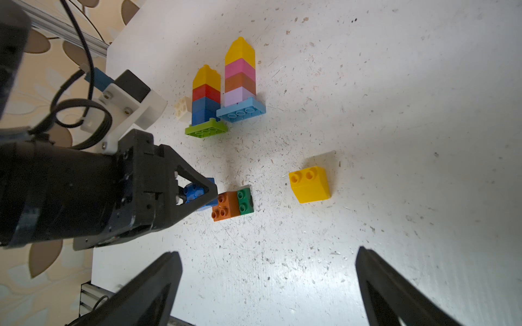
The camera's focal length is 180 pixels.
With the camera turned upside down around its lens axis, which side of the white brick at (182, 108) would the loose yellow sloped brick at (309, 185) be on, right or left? left
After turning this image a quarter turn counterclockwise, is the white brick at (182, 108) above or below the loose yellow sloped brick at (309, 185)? below
